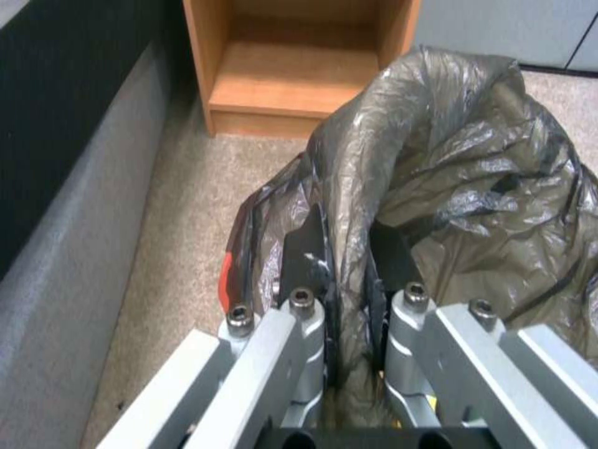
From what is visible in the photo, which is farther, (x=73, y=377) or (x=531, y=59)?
(x=531, y=59)

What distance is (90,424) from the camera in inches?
15.56

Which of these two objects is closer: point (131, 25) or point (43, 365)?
point (43, 365)

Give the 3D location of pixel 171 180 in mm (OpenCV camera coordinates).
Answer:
(-252, -70, 607)

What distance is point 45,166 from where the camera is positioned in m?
0.312

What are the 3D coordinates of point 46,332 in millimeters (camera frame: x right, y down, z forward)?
(-264, 83, 315)

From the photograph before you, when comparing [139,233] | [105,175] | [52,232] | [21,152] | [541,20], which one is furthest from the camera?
[541,20]

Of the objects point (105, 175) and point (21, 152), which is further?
point (105, 175)

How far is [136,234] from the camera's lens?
519 mm

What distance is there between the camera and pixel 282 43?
2.409 feet

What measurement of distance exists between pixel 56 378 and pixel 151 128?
372mm

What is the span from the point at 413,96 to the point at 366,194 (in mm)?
56

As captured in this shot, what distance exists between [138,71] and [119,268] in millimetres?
256

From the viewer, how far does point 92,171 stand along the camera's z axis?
39.0cm

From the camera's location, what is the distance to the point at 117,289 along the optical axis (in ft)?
1.496

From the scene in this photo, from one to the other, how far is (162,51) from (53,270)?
0.448 meters

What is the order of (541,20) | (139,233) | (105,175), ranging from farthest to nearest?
(541,20)
(139,233)
(105,175)

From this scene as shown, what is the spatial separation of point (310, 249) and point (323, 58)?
666mm

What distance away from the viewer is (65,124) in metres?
0.335

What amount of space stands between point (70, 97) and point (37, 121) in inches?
2.21

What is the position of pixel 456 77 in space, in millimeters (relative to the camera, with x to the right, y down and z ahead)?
(85, -61, 163)

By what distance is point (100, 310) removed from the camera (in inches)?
16.24

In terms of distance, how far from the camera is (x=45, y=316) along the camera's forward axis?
0.313 metres
